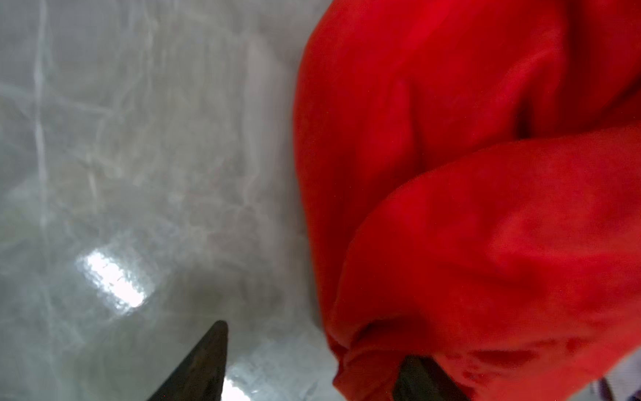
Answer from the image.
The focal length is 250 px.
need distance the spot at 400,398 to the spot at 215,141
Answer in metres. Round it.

About 0.11 m.

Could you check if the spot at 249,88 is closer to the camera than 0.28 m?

Yes.

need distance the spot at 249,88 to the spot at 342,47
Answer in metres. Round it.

About 0.05 m.

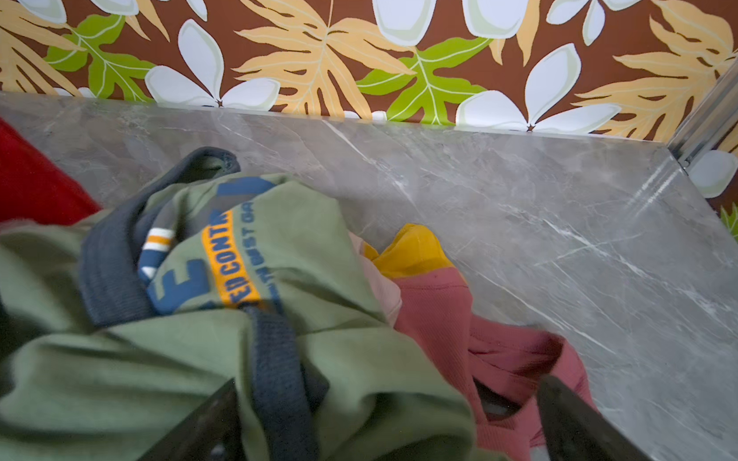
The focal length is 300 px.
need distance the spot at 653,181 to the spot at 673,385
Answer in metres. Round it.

About 0.25 m.

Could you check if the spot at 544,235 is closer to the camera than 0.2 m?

No.

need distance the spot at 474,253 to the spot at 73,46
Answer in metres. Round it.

About 0.65 m.

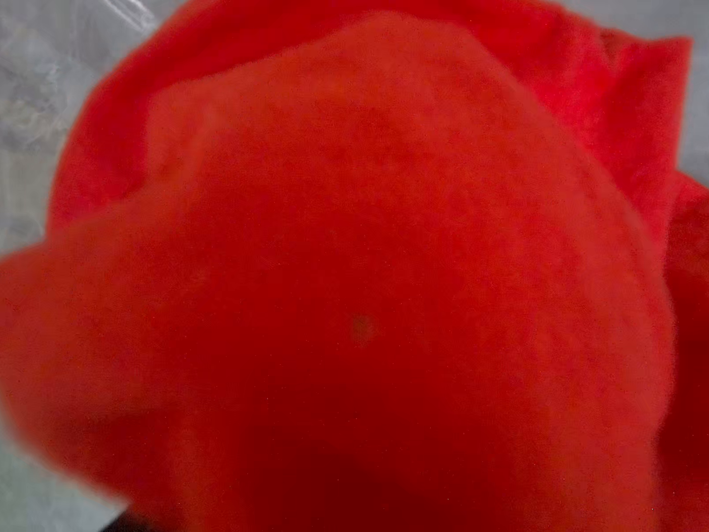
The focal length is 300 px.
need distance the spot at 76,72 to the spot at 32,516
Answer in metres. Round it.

About 0.24 m.

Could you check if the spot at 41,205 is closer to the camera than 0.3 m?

Yes.

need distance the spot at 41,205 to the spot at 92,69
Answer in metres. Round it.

About 0.08 m.

